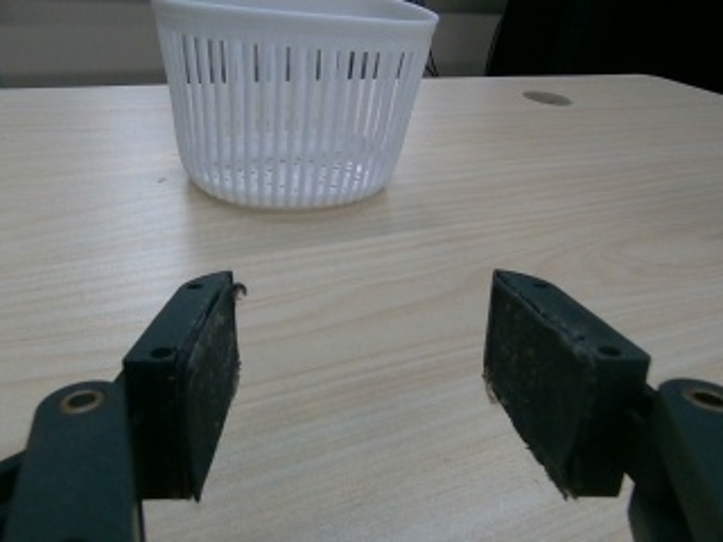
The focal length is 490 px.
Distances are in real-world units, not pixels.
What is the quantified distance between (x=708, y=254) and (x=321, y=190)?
0.751 feet

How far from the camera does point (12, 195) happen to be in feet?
0.796

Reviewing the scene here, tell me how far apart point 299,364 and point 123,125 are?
268 mm

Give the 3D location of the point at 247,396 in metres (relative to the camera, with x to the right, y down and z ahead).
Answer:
(-0.038, 0.041, 0.158)

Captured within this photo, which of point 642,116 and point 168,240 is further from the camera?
point 642,116

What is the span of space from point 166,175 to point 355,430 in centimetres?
20.6

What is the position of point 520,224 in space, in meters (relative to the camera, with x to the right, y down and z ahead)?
(0.093, -0.027, 0.297)

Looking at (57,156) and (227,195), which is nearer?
(227,195)

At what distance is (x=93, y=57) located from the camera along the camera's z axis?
1.384 m

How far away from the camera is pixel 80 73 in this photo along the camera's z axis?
4.559 feet

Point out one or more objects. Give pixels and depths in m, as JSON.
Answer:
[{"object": "basket", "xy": [294, 102], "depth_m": 0.227}]

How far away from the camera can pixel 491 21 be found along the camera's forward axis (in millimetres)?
1790

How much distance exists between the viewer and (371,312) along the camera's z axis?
0.205 metres

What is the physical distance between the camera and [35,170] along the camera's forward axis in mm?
268

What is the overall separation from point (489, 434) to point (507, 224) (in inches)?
6.37

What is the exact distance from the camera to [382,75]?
0.235 meters

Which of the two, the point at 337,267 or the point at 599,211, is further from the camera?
the point at 599,211

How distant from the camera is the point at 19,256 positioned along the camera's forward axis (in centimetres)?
20.1
